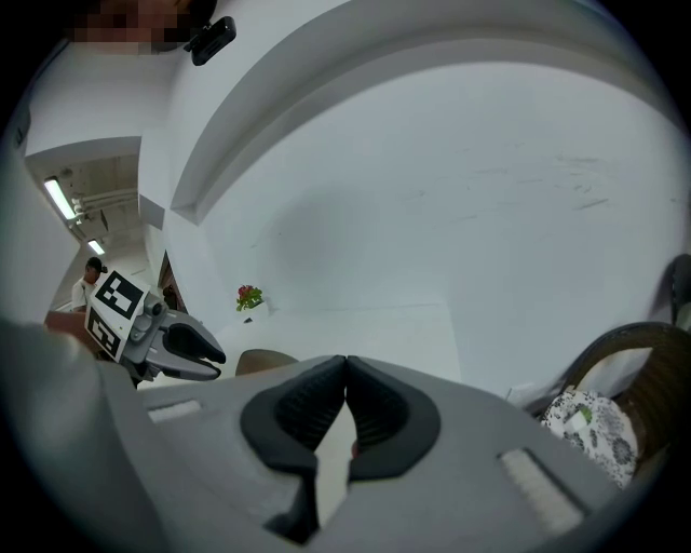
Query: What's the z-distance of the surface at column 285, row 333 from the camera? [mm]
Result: About 447 mm.
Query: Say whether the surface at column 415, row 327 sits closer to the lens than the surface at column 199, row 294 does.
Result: Yes.
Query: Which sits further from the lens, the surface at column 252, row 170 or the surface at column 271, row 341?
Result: The surface at column 252, row 170.
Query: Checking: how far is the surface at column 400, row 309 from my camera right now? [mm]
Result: About 407 mm.
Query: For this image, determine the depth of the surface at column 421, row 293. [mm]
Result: About 383 mm.
